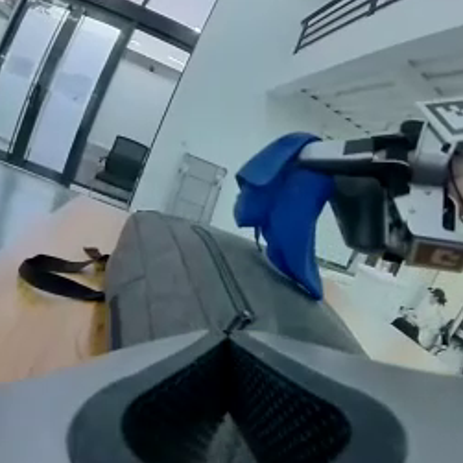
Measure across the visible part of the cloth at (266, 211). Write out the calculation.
Real size ≈ 9.5 cm
Endpoints: (235, 208), (317, 217)
Size in the image = √((317 − 235)² + (217 − 208)²) = 82 px
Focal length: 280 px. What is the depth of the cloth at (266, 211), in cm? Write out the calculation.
Distance from the camera = focal length × real size / size in the image = 280 × 9.5 / 82 = 32.4 cm
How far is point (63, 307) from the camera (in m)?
0.312
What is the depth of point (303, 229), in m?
0.287
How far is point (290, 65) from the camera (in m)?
3.526
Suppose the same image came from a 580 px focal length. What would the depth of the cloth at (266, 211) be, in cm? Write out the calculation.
Distance from the camera = focal length × real size / size in the image = 580 × 9.5 / 82 = 67.2 cm
